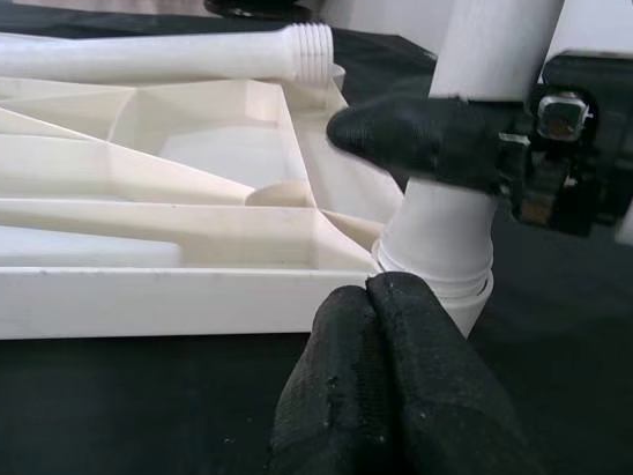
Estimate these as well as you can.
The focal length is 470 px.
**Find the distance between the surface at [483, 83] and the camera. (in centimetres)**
14.5 centimetres

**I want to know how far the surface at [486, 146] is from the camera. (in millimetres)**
149 millimetres

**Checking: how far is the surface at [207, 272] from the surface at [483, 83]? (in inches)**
4.8 inches

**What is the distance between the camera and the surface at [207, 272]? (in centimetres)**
18.6 centimetres

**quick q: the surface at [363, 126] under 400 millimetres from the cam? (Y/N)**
Y

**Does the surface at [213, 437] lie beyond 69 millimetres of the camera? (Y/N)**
Y

